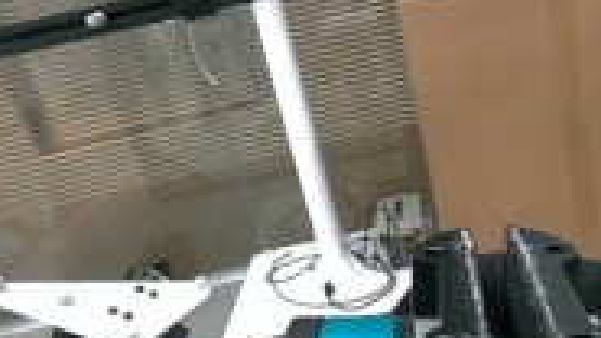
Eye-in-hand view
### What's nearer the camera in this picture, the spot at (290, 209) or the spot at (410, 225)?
spot at (410, 225)

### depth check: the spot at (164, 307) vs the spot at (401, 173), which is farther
spot at (401, 173)

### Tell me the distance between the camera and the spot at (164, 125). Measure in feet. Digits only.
9.1

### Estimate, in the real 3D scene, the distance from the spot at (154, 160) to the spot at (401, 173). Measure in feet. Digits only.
3.1

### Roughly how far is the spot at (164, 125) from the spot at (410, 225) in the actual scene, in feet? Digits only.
3.5

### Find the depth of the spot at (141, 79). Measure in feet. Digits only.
9.0

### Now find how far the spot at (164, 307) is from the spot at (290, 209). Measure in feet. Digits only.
8.1

